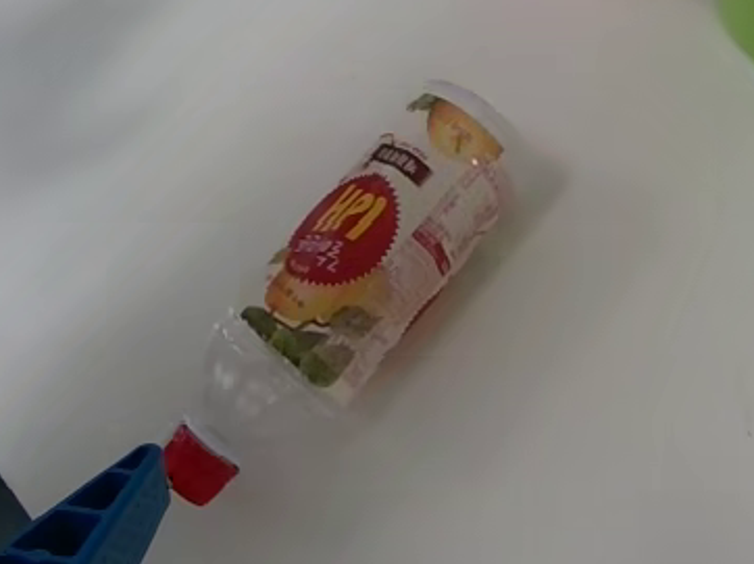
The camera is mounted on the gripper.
Query: What's the minimum gripper opening that fits around the bottle near [388, 238]? (in millimeters) Just the number.
Result: 64
Query: How long is it, the bottle near [388, 238]? (in millimeters) Just the number.
Result: 208
Query: i need the depth for the bottle near [388, 238]
(in millimeters) Just the number.
Result: 347
